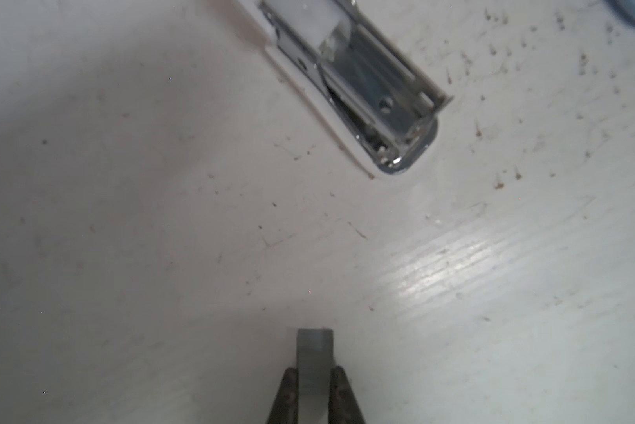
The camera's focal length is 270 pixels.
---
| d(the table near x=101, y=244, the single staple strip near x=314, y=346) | 83 millimeters. |
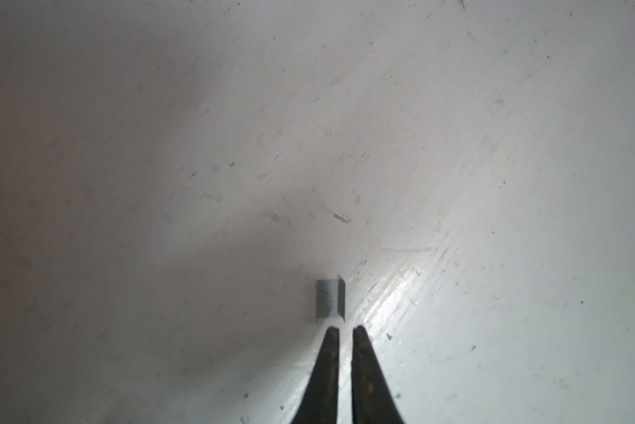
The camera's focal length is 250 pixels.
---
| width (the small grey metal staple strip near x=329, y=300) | 14 millimeters. |
